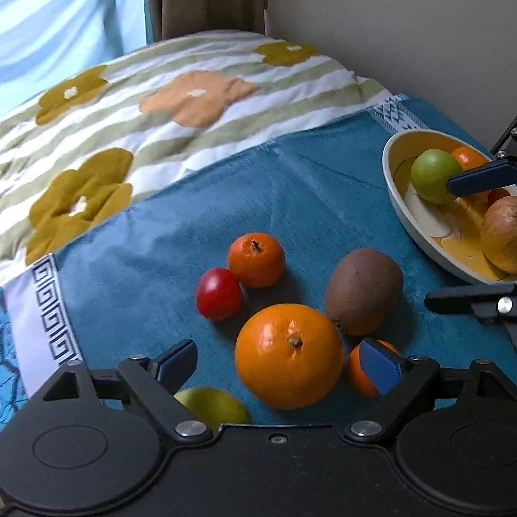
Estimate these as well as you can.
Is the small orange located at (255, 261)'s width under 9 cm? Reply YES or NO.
YES
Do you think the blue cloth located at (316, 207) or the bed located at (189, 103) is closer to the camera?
blue cloth
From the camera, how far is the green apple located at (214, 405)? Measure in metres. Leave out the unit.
0.137
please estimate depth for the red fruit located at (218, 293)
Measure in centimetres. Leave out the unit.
18.4
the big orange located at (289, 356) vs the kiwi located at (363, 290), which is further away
kiwi
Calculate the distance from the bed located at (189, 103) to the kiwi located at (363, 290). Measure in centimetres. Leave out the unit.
66.3
